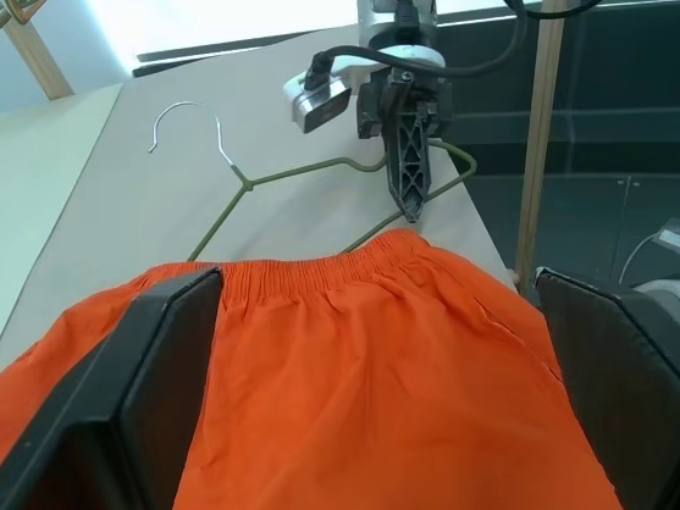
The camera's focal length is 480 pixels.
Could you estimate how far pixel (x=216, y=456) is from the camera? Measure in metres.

About 0.245 m.

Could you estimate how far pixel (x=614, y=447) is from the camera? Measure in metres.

About 0.079 m.

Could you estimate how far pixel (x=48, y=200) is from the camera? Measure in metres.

About 0.498 m.

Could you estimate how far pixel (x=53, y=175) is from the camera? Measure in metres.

About 0.534 m.

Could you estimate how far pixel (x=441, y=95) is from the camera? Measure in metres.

About 0.349 m.

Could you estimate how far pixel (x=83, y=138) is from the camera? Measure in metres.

About 0.586 m.

